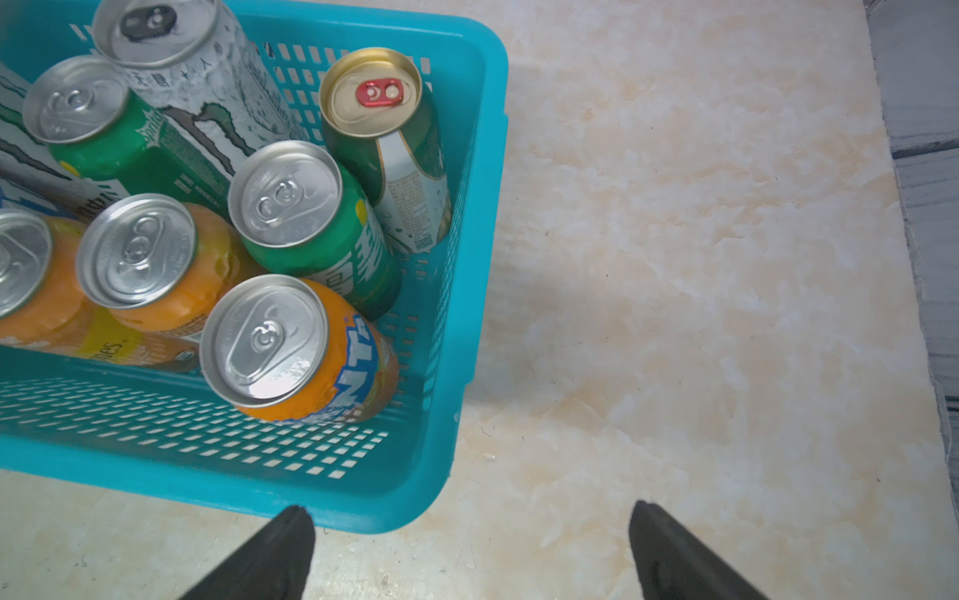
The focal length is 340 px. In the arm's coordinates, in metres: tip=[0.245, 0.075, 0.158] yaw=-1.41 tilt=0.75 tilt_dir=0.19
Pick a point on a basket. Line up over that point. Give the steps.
Basket: pixel (121, 428)
Going straight down, the gripper lands at: (481, 456)
Gap right in the picture ≈ -0.186 m
Gap up in the picture ≈ 0.018 m
Picture right, in the arm's axes = (cos(yaw), sin(yaw)) = (cos(-1.41), sin(-1.41)) = (0.160, -0.987)
Picture up, in the arm's axes = (-sin(yaw), cos(yaw)) = (0.987, 0.160)
Move = gap right · picture right + gap up · picture up = -0.186 · (0.160, -0.987) + 0.018 · (0.987, 0.160) = (-0.012, 0.186) m
New position = tip + move = (0.245, 0.075) + (-0.012, 0.186) = (0.233, 0.261) m
Distance to move = √((-0.012)² + 0.186²) = 0.186 m
Lined up already (within 0.02 m)? 0.186 ≥ 0.02, so no
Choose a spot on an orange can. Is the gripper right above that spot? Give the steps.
Orange can: pixel (161, 259)
Going straight down, the gripper lands at: (481, 456)
Gap right in the picture ≈ -0.141 m
Gap up in the picture ≈ 0.087 m
Picture right, in the arm's axes = (cos(yaw), sin(yaw)) = (cos(-1.41), sin(-1.41)) = (0.160, -0.987)
Picture up, in the arm's axes = (-sin(yaw), cos(yaw)) = (0.987, 0.160)
Move = gap right · picture right + gap up · picture up = -0.141 · (0.160, -0.987) + 0.087 · (0.987, 0.160) = (0.063, 0.153) m
New position = tip + move = (0.245, 0.075) + (0.063, 0.153) = (0.308, 0.228) m
Distance to move = √(0.063² + 0.153²) = 0.165 m
Lined up (within 0.02 m)? 0.165 ≥ 0.02, so no
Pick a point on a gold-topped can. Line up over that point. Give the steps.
Gold-topped can: pixel (377, 109)
Going straight down, the gripper lands at: (481, 456)
Gap right in the picture ≈ -0.051 m
Gap up in the picture ≈ 0.163 m
Picture right, in the arm's axes = (cos(yaw), sin(yaw)) = (cos(-1.41), sin(-1.41)) = (0.160, -0.987)
Picture up, in the arm's axes = (-sin(yaw), cos(yaw)) = (0.987, 0.160)
Move = gap right · picture right + gap up · picture up = -0.051 · (0.160, -0.987) + 0.163 · (0.987, 0.160) = (0.153, 0.076) m
New position = tip + move = (0.245, 0.075) + (0.153, 0.076) = (0.398, 0.151) m
Distance to move = √(0.153² + 0.076²) = 0.171 m
Lined up already (within 0.02 m)? 0.171 ≥ 0.02, so no
